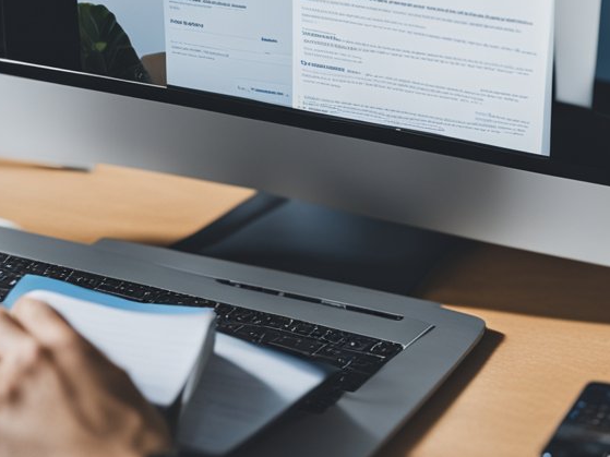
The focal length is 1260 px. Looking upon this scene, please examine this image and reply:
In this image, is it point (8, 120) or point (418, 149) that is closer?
point (418, 149)

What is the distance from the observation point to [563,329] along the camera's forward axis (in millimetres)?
1041

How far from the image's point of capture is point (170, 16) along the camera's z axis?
3.59 ft

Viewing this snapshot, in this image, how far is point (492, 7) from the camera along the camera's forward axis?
95 cm

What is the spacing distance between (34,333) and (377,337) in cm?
28

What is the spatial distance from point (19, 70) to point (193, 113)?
0.57 feet

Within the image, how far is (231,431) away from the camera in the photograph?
2.64 ft

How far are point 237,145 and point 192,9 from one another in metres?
0.16

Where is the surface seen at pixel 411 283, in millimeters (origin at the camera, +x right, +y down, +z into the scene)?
(93, 47, 1101)

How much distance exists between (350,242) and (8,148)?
0.41 metres

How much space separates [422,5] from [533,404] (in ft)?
1.03

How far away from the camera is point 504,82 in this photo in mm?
981

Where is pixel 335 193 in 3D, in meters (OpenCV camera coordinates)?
(0.03, -0.03, 1.17)

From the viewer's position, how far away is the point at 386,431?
0.86m

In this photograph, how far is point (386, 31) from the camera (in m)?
1.00

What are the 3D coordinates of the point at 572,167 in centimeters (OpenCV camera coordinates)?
(21, -5, 99)

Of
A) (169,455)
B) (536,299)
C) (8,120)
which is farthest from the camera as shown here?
(8,120)

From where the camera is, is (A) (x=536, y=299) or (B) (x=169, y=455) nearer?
(B) (x=169, y=455)

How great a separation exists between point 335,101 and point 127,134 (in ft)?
0.94

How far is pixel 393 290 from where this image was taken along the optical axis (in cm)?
109

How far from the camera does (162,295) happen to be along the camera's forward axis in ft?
3.40

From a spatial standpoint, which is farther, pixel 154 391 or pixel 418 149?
pixel 418 149

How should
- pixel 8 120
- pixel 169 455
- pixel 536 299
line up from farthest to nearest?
pixel 8 120
pixel 536 299
pixel 169 455
